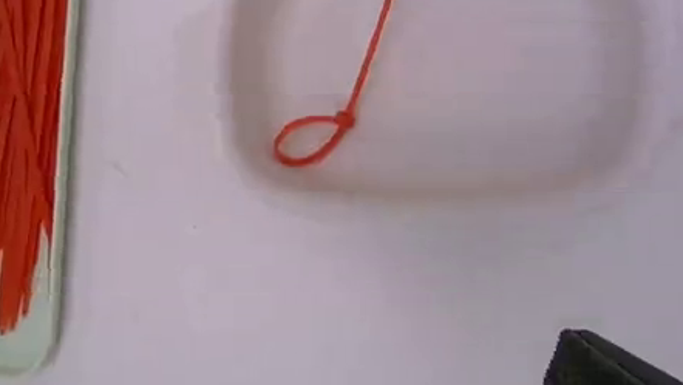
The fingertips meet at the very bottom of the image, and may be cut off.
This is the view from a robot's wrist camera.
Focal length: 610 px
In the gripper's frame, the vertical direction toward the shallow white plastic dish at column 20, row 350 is down.
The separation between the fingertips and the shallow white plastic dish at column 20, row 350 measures 12.7 inches.
